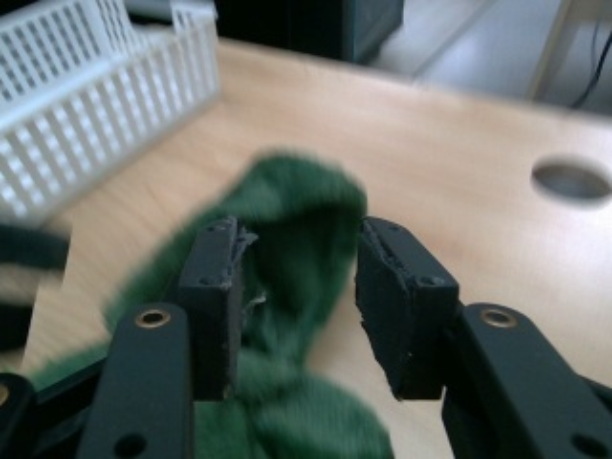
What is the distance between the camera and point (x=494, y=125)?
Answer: 14.2 inches
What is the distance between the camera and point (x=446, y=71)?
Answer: 70.9 inches
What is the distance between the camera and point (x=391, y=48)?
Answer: 78.0 inches
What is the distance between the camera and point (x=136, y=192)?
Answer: 13.0 inches
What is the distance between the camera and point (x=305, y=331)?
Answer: 8.9 inches
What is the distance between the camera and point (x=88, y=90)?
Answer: 11.9 inches
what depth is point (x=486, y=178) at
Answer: 12.4 inches
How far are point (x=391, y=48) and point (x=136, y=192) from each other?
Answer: 75.5 inches
